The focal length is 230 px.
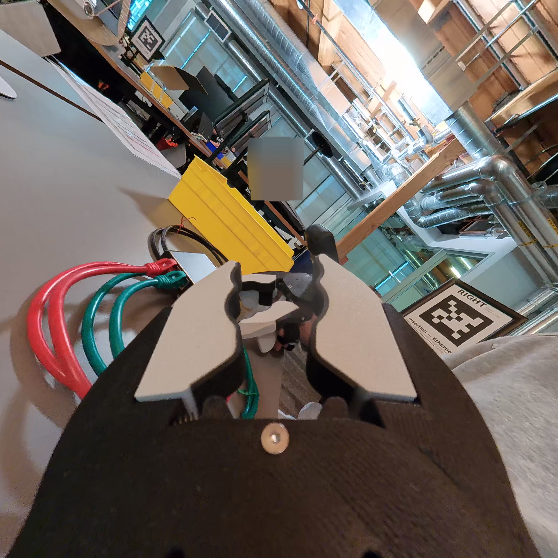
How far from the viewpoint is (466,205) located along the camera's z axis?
304.4 centimetres

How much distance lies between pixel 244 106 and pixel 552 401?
135.3 centimetres

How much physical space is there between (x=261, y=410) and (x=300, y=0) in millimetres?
5063

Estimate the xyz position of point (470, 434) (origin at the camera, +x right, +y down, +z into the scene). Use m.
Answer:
(0.044, 0.036, 0.054)

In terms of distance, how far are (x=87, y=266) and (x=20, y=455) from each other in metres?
0.113

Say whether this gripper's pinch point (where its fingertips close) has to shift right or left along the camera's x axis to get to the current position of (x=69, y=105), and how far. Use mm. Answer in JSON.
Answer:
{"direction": "left", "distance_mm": 372}

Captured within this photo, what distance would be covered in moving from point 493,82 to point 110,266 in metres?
3.892

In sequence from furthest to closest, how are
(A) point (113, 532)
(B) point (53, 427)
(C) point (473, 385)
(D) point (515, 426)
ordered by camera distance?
1. (C) point (473, 385)
2. (D) point (515, 426)
3. (B) point (53, 427)
4. (A) point (113, 532)

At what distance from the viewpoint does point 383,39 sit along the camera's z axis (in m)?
2.138

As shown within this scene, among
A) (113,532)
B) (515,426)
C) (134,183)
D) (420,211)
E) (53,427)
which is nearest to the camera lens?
(113,532)

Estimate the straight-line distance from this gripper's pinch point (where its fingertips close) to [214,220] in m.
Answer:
0.365

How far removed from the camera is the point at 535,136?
8.258 ft

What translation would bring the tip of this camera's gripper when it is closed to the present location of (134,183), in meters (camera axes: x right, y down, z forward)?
(-0.246, -0.156, 0.259)

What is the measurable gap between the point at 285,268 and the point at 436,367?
41.2 centimetres

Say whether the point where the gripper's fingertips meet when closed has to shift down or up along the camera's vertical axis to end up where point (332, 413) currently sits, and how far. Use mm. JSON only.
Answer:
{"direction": "down", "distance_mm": 42}

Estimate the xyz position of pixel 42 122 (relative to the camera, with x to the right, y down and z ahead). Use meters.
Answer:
(-0.308, -0.204, 0.305)

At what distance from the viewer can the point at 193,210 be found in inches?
18.51

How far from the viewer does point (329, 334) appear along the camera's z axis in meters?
0.080

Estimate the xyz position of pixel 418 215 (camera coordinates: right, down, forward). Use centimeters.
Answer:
(229.7, -104.0, 385.0)

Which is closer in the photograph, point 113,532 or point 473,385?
point 113,532

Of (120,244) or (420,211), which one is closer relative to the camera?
(120,244)

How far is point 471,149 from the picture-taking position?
2.299 metres

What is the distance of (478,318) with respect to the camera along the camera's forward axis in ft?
2.579

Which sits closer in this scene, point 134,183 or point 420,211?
point 134,183

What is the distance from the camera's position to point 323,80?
163.42 inches

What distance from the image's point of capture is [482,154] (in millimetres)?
2271

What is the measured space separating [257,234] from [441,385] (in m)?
0.425
